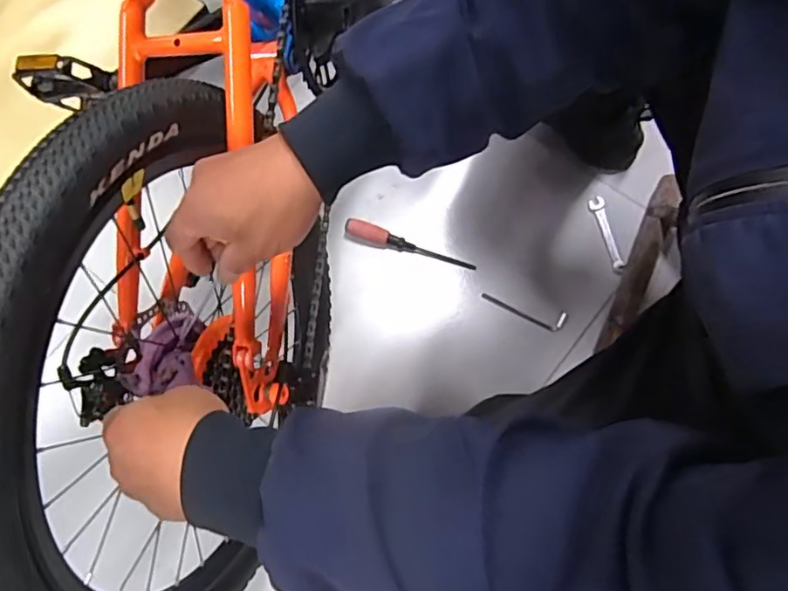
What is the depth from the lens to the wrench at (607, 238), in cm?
90.1
